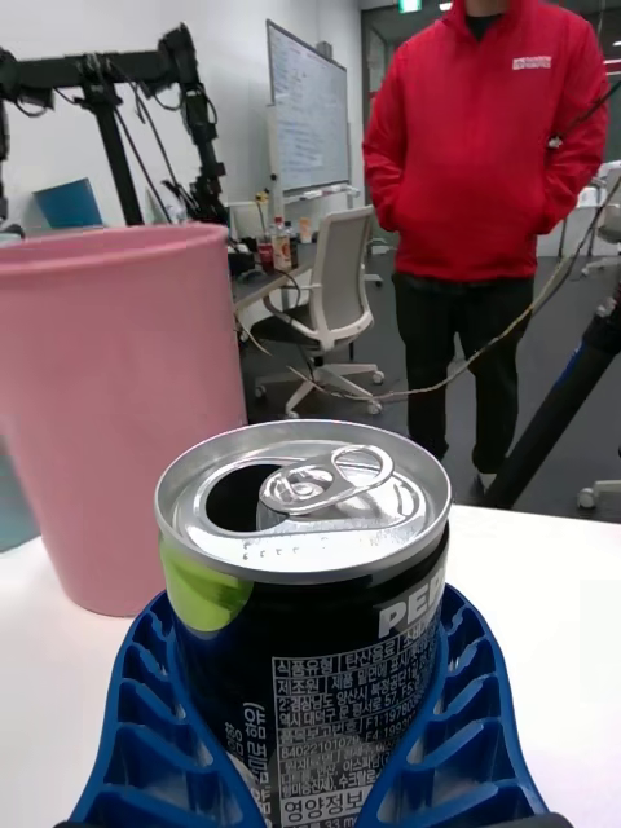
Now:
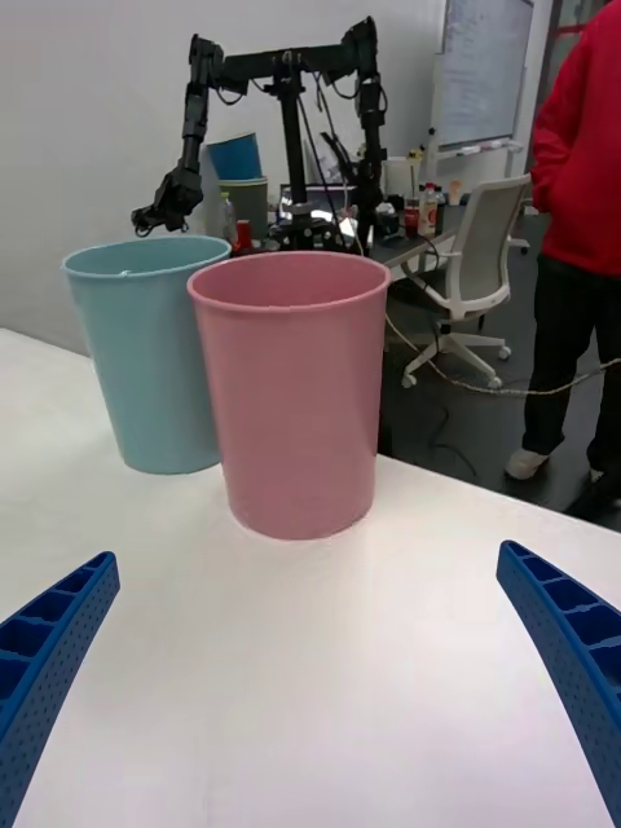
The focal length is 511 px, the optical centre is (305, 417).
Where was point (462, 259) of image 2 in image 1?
[322, 290]
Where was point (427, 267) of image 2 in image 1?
[291, 303]
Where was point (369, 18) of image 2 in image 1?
[182, 26]
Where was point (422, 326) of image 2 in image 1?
[295, 363]
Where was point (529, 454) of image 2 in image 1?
hidden
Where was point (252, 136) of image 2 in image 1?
[85, 181]
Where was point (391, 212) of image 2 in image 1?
[245, 251]
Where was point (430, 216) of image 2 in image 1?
[284, 250]
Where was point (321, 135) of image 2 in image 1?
[163, 183]
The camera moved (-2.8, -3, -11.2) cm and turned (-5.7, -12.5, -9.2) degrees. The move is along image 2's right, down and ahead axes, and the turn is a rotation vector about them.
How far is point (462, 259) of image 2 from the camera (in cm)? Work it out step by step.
Same point in image 1: (322, 290)
Lens distortion: small
Corrected for the turn = (322, 290) rotated by (5.7, 12.5, 9.2) degrees = (464, 243)
Parallax in y = 243 - 259 = -16 px
Pixels from centre = 243 - 417 = -174 px
Depth = (focal length · move down - pixels from centre · move ahead) / parallax = (511 · (-3) - (-174) · (-11.2)) / (-16) = (-1533 - 1948.8) / (-16) = -3481.8 / (-16) = 217.6 cm
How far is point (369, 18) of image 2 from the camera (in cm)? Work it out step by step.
Same point in image 1: (182, 26)
Lens distortion: too large to triangulate
Estimated depth ≈ 87.4 cm
